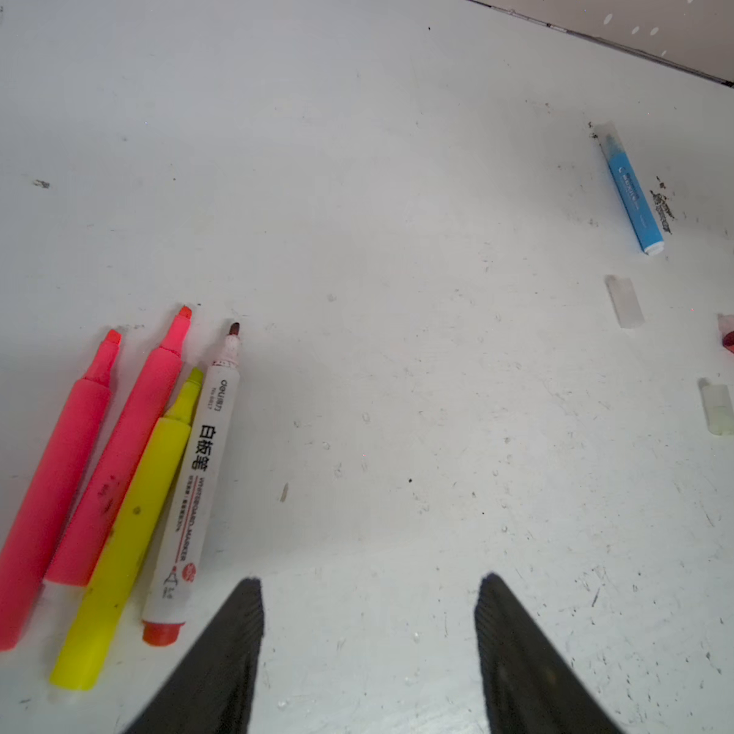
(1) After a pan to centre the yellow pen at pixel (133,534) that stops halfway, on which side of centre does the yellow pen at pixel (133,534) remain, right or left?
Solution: left
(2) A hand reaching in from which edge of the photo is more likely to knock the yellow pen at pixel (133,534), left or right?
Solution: left
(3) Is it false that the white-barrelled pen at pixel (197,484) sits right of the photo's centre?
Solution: yes
